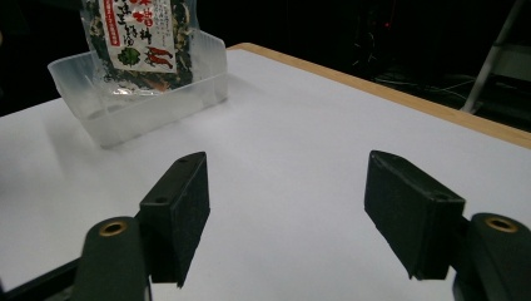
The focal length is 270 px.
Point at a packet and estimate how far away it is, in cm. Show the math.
Location: (139, 30)
Opposite edges: (89, 47), (189, 47)
Apparent span = 189 − 89 = 100 px
Actual span ≈ 14.2 cm
Distance = focal length × actual span ÷ apparent span = 270 × 14.2 ÷ 100 = 38.3 cm
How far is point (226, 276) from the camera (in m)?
0.23
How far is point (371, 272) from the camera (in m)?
0.22
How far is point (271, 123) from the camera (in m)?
0.40
